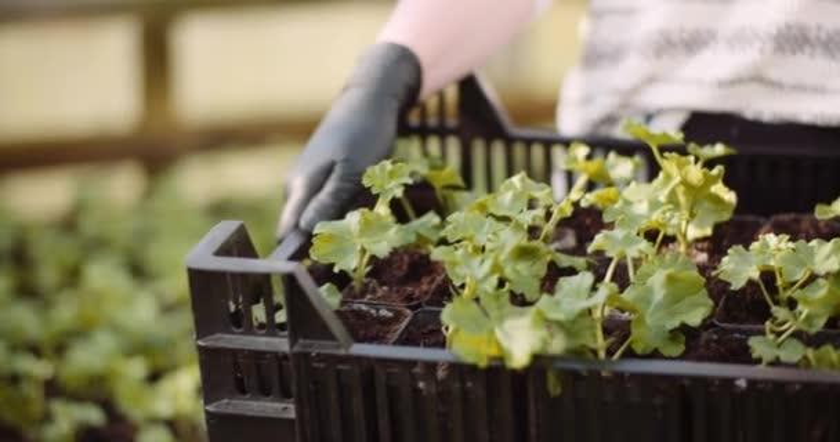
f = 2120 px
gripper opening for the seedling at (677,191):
0.08m
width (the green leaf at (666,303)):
0.06m
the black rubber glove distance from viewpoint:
1.53m
